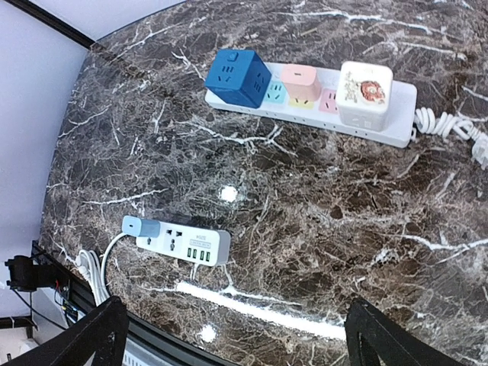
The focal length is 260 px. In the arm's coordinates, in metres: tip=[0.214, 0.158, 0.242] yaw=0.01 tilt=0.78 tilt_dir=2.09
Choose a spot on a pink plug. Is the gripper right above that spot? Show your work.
Pink plug: pixel (299, 78)
Going straight down, the gripper lands at: (321, 261)
Offset right in the image ≈ 0.001 m
Offset up in the image ≈ 0.211 m
Image right, in the arm's axes = (cos(yaw), sin(yaw)) = (cos(0.01), sin(0.01)) = (1.000, 0.010)
Image up, in the arm's axes = (-sin(yaw), cos(yaw)) = (-0.010, 1.000)
Move = offset right * image right + offset up * image up = 0.001 * (1.000, 0.010) + 0.211 * (-0.010, 1.000) = (-0.001, 0.211) m
Goal = tip + move = (0.214, 0.158) + (-0.001, 0.211) = (0.213, 0.369) m
Distance to move = sqrt((-0.001)^2 + 0.211^2) = 0.211 m
Lined up (within 0.02 m)? 0.211 >= 0.02, so no
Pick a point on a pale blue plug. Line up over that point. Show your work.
Pale blue plug: pixel (134, 226)
Going straight down, the gripper lands at: (321, 261)
Offset right in the image ≈ -0.245 m
Offset up in the image ≈ 0.046 m
Image right, in the arm's axes = (cos(yaw), sin(yaw)) = (cos(0.01), sin(0.01)) = (1.000, 0.010)
Image up, in the arm's axes = (-sin(yaw), cos(yaw)) = (-0.010, 1.000)
Move = offset right * image right + offset up * image up = -0.245 * (1.000, 0.010) + 0.046 * (-0.010, 1.000) = (-0.245, 0.044) m
Goal = tip + move = (0.214, 0.158) + (-0.245, 0.044) = (-0.031, 0.202) m
Distance to move = sqrt((-0.245)^2 + 0.044^2) = 0.249 m
Lined up to begin with (within 0.02 m)? 0.249 >= 0.02, so no
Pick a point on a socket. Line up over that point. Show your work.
Socket: pixel (206, 247)
Going straight down, the gripper lands at: (321, 261)
Offset right in the image ≈ -0.148 m
Offset up in the image ≈ 0.020 m
Image right, in the arm's axes = (cos(yaw), sin(yaw)) = (cos(0.01), sin(0.01)) = (1.000, 0.010)
Image up, in the arm's axes = (-sin(yaw), cos(yaw)) = (-0.010, 1.000)
Move = offset right * image right + offset up * image up = -0.148 * (1.000, 0.010) + 0.020 * (-0.010, 1.000) = (-0.148, 0.019) m
Goal = tip + move = (0.214, 0.158) + (-0.148, 0.019) = (0.066, 0.177) m
Distance to move = sqrt((-0.148)^2 + 0.019^2) = 0.149 m
Lined up to begin with (within 0.02 m)? 0.149 >= 0.02, so no
